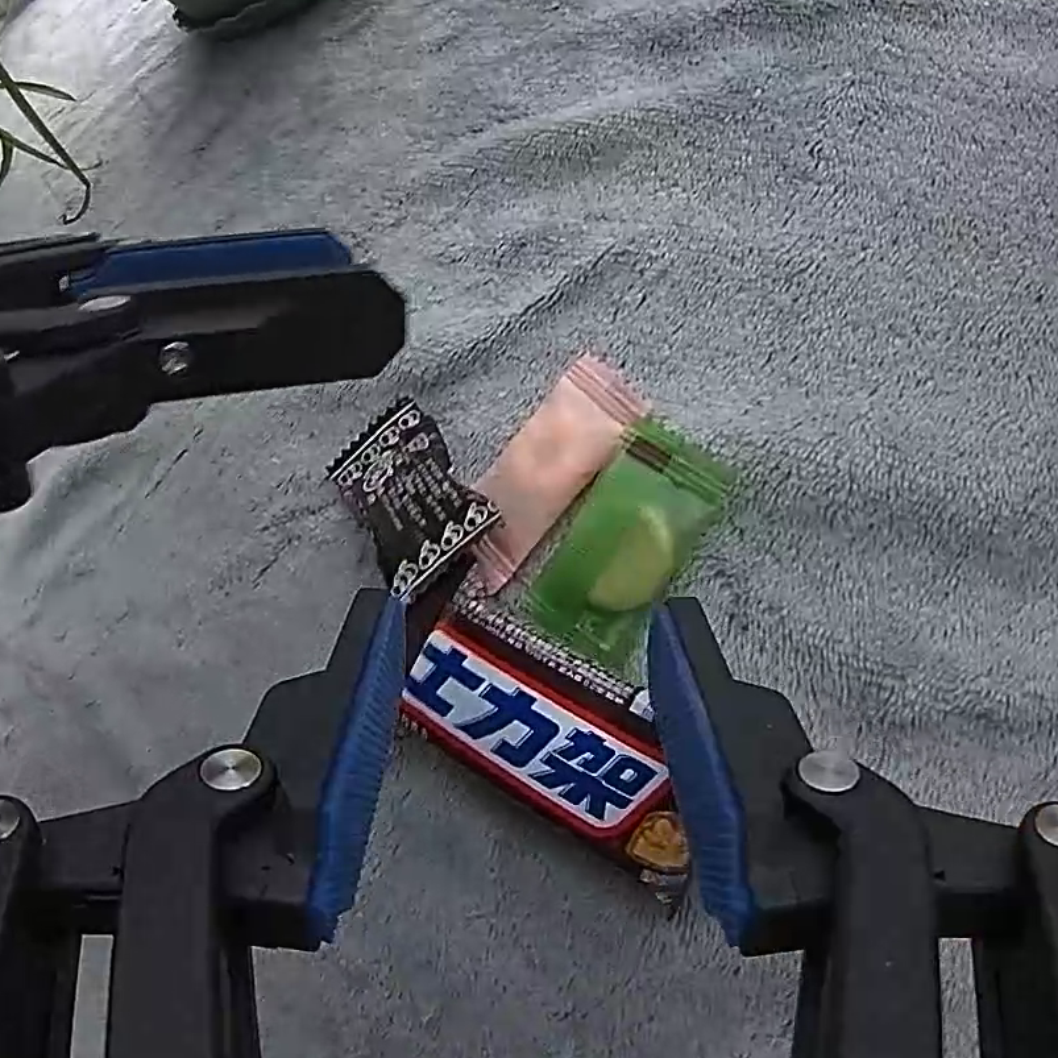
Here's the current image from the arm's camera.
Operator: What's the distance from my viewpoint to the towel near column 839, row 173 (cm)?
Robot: around 15.6 cm
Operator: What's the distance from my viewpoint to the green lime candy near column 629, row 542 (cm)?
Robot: around 14.7 cm
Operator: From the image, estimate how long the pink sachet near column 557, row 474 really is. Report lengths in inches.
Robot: around 1.8 in
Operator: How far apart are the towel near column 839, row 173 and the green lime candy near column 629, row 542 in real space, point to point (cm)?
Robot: around 8.8 cm
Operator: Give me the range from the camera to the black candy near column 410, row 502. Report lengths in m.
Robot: around 0.168 m
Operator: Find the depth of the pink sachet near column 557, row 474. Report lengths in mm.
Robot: around 159 mm
